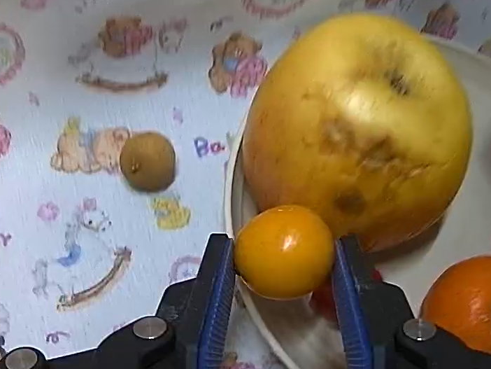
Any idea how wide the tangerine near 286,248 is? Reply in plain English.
Best guess: 26mm.
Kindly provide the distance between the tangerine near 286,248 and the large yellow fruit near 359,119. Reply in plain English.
It comes to 44mm.
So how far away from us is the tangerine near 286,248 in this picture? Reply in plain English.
Somewhere near 107mm.
